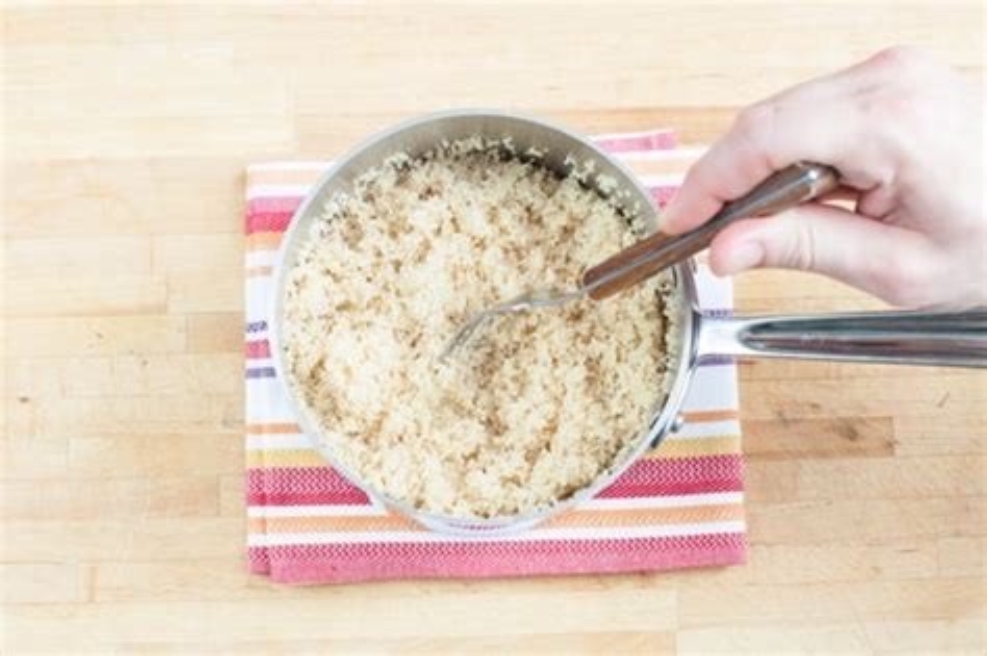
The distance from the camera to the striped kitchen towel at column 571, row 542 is 32 in.
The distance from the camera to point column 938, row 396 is 34 in.
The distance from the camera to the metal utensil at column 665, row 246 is 27 in.
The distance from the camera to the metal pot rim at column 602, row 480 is 29 in.
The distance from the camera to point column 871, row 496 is 33 in.
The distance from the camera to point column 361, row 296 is 31 in.
